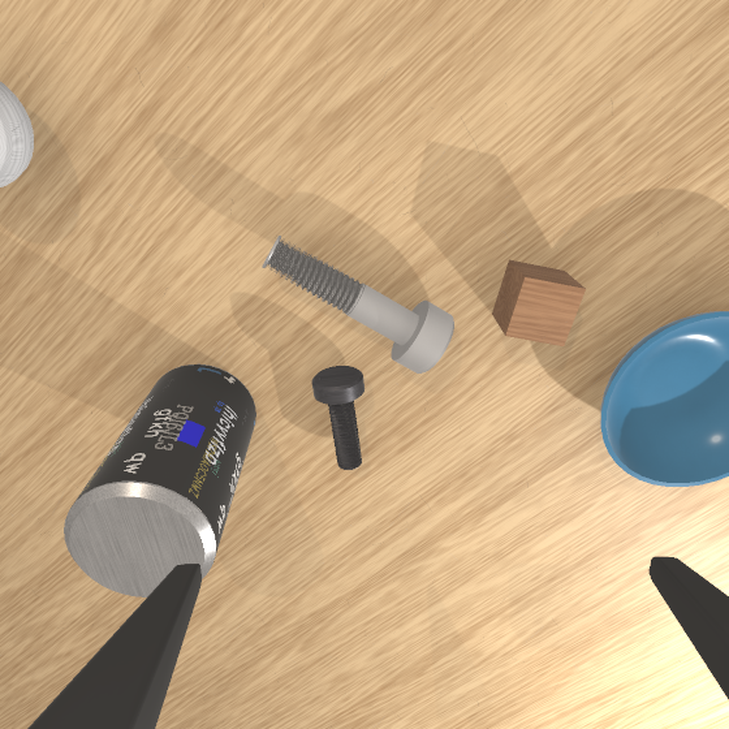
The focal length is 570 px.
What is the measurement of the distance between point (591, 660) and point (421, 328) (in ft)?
1.146

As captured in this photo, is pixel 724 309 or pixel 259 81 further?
pixel 724 309

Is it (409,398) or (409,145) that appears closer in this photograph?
(409,145)

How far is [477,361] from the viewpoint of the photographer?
34.5 cm

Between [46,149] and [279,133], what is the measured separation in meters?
0.120

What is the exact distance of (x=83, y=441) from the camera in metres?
0.366

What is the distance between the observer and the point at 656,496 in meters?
0.392

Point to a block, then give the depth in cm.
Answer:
(536, 303), 29.4 cm

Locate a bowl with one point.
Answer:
[672,404]

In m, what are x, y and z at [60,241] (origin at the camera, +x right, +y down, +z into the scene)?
(-0.166, -0.067, 0.309)

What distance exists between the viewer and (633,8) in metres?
0.266

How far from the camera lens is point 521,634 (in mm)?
450

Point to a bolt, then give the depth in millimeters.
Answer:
(370,307), 299 millimeters

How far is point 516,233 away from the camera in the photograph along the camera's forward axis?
1.022 ft

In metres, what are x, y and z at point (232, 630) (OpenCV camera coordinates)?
(-0.104, 0.209, 0.444)

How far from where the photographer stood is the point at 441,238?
1.024 ft

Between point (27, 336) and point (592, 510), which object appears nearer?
point (27, 336)

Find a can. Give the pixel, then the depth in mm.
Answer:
[164, 483], 240 mm

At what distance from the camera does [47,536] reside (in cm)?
40.0

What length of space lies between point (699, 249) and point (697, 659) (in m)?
0.353

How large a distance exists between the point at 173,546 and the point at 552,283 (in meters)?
0.220
